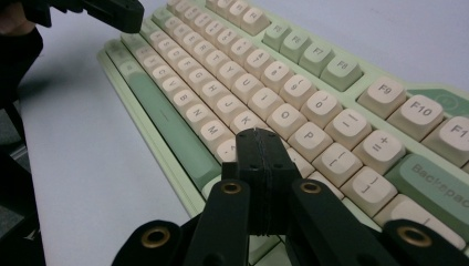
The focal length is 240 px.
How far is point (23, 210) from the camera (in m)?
0.42
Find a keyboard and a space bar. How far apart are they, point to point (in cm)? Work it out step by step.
Keyboard: pixel (221, 71), depth ~ 17.3 cm
Space bar: pixel (200, 165), depth ~ 13.9 cm
Gap across the image ~ 6.4 cm
Depth gap = 17.3 - 13.9 = 3.4 cm
Straight-line distance = sqrt(gap across the image**2 + depth gap**2) = sqrt(6.4**2 + 3.4**2) = 7.2 cm
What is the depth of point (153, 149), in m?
0.16
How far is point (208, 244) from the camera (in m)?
0.05
